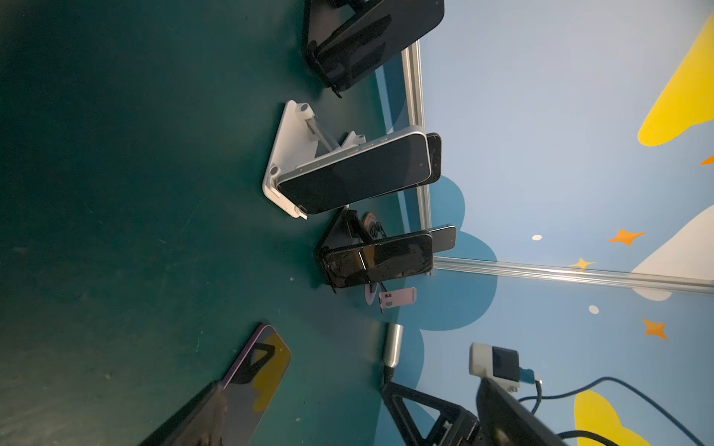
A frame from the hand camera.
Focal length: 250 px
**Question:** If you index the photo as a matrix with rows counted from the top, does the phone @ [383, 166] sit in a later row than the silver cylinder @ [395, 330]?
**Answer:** no

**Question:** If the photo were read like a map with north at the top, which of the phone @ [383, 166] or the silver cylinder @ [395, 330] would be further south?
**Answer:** the silver cylinder

